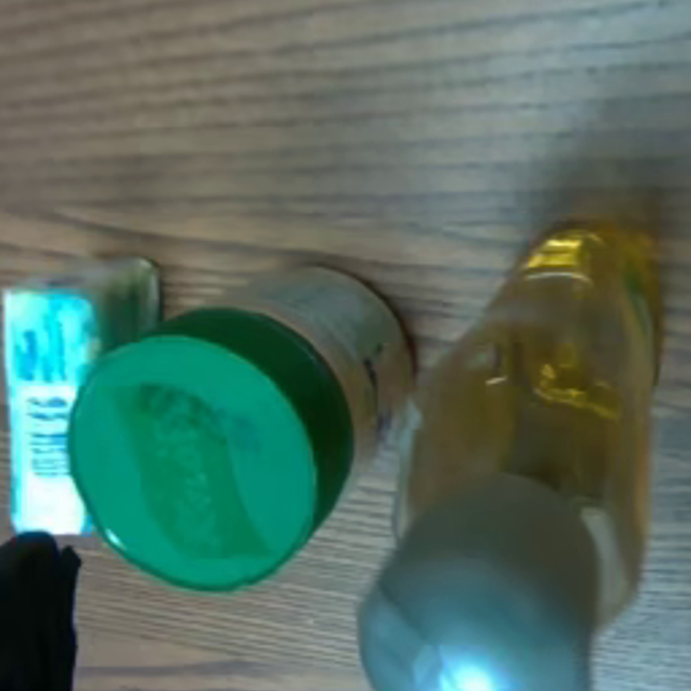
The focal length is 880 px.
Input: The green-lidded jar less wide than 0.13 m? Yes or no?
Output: Yes
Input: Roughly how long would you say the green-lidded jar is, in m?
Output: 0.09 m
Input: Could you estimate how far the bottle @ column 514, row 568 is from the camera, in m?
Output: 0.11 m
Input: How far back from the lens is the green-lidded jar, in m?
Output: 0.20 m
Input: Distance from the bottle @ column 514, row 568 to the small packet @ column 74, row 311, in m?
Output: 0.18 m
